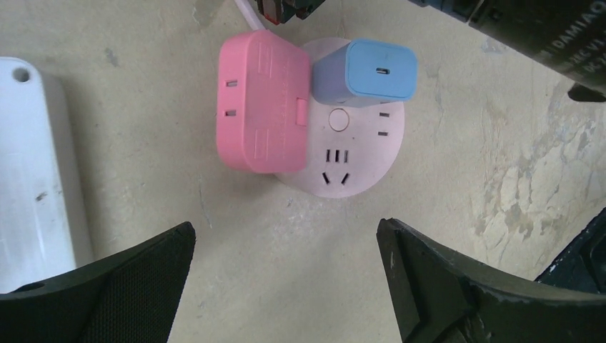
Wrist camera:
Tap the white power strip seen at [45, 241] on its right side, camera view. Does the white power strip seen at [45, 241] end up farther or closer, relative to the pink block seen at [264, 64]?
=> farther
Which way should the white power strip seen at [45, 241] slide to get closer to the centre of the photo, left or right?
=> right
